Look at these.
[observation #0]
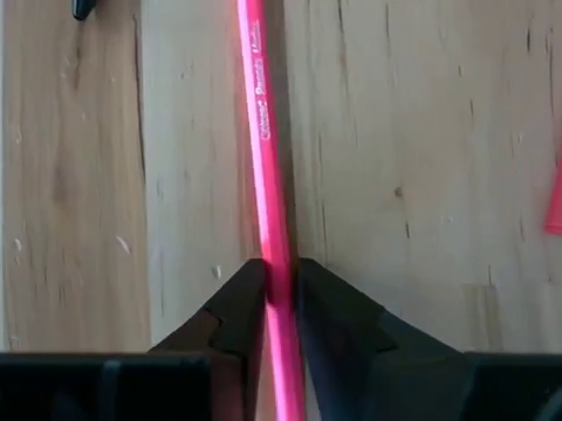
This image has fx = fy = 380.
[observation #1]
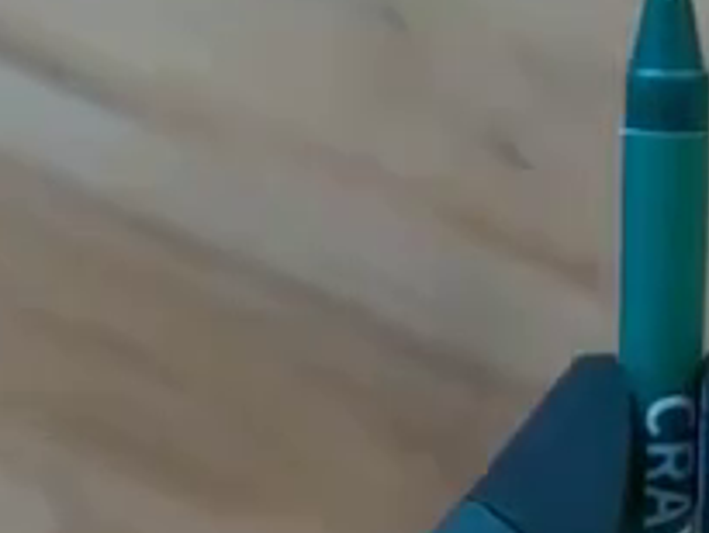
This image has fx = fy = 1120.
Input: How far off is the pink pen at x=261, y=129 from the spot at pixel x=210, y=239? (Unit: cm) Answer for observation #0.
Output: 3.1
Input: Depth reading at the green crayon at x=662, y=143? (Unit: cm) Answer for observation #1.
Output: 9.4
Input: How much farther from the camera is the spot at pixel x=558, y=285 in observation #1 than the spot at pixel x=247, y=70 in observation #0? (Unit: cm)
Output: 3.7
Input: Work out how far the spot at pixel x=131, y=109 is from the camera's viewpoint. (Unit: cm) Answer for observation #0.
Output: 10.3
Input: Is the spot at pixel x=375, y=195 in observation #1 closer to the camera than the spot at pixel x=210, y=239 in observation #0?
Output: nope
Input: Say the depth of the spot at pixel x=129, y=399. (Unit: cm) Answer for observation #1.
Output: 14.5
